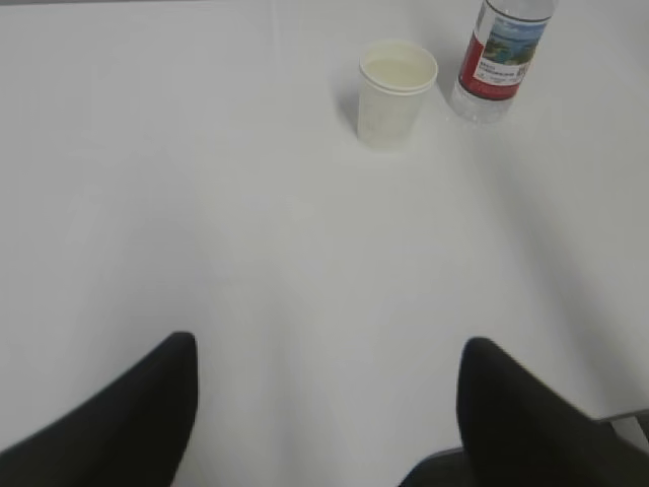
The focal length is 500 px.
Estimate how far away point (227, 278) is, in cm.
39.5
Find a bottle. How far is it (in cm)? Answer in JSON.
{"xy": [499, 56], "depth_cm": 46.7}
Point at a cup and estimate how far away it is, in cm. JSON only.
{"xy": [395, 91], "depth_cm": 43.2}
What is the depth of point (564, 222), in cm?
45.5
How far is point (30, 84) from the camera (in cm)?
52.3
